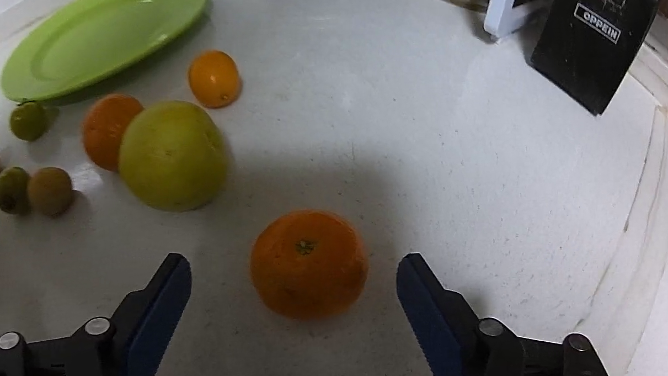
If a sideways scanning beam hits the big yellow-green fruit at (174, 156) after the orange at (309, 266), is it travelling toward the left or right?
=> Left.
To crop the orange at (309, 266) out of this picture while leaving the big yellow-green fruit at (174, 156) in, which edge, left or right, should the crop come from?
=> Right.
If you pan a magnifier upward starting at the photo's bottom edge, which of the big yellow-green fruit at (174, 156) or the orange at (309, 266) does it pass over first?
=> The orange.
